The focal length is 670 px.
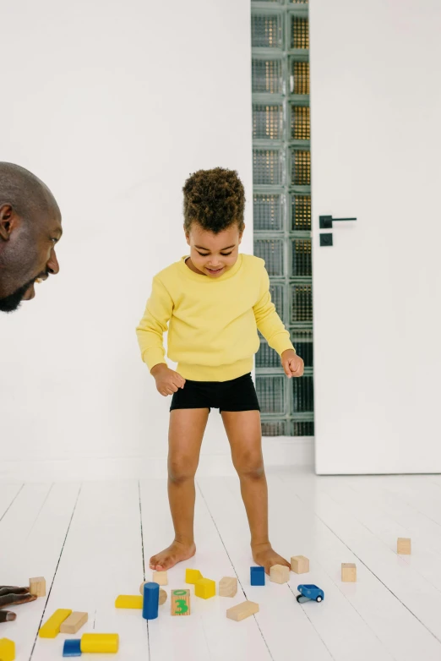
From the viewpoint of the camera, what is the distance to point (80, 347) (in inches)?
113

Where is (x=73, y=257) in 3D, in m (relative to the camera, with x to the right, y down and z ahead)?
(-0.62, -0.31, 2.85)

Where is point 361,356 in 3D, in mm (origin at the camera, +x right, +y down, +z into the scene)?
(606, 111, 2904)

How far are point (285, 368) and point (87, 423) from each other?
4.44ft

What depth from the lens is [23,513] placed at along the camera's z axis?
233 centimetres

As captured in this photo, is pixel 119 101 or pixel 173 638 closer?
pixel 173 638

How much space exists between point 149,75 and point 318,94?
73 centimetres

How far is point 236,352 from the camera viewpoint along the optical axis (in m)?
1.83

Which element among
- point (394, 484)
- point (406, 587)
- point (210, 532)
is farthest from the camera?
point (394, 484)

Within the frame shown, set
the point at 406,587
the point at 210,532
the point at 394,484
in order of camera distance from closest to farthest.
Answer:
the point at 406,587 → the point at 210,532 → the point at 394,484

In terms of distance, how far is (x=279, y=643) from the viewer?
1281 mm

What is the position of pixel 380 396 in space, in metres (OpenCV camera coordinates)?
(0.69, 0.29, 2.91)

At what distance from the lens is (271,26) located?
9.84 feet

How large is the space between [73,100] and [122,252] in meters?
0.67

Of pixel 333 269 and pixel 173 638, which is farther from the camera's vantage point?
pixel 333 269

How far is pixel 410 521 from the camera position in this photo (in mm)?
2146

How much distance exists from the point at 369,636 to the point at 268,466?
170 centimetres

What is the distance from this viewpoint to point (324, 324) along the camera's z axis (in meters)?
2.89

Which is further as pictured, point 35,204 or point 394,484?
point 394,484

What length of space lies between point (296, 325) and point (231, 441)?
1.27 meters

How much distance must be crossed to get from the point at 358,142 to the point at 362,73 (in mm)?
301

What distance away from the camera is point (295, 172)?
303 centimetres

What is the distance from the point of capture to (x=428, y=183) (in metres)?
2.90
